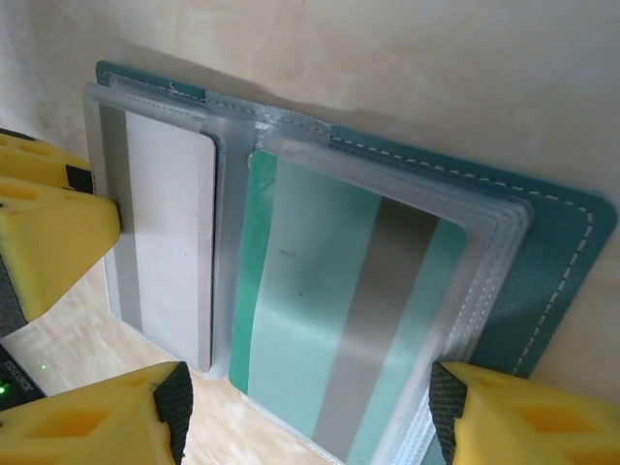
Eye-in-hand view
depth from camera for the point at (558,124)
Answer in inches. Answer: 2.7
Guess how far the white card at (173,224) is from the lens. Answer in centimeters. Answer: 11.8
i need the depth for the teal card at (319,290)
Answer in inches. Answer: 3.9
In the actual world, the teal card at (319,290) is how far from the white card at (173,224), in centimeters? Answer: 5.2
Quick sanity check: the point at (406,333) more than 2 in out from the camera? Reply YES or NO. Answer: YES.
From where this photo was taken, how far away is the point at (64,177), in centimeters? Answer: 14.1
